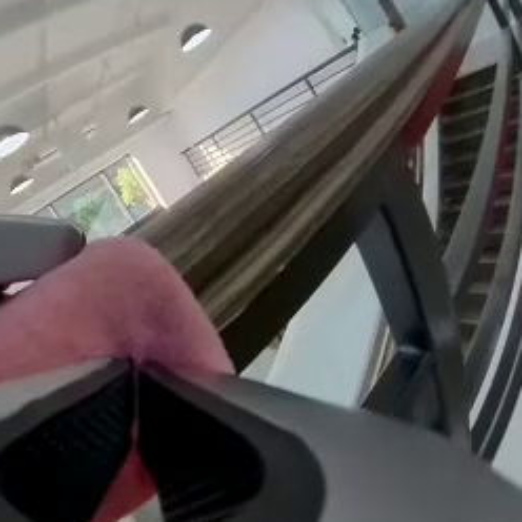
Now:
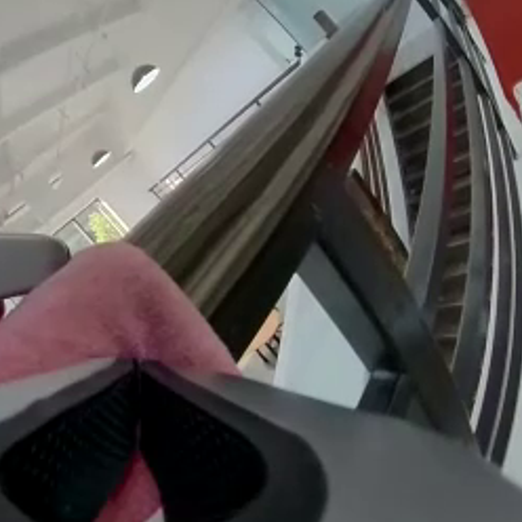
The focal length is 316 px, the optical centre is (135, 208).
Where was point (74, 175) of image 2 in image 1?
[109, 128]
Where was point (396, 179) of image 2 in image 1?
[434, 187]
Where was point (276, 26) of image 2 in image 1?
[338, 3]
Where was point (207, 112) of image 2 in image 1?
[253, 82]
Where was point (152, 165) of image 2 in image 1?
[189, 127]
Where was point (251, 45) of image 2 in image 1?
[309, 18]
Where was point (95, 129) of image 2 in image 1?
[136, 84]
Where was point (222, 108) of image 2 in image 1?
[269, 79]
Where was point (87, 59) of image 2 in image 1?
[138, 11]
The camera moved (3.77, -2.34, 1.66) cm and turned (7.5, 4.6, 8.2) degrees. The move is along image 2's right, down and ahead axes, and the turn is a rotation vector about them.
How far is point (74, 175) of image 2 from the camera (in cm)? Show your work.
In image 1: (109, 128)
Lens distortion: small
Corrected for the turn = (109, 128) rotated by (-7.5, -4.6, -8.2) degrees = (76, 176)
Disparity in x = 76 - 74 = 2 px, too small to triangulate
Depth by eye ≈ 592.7 cm
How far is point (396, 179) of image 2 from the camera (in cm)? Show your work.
In image 1: (434, 187)
Lens distortion: too large to triangulate
Depth by eye ≈ 237.5 cm
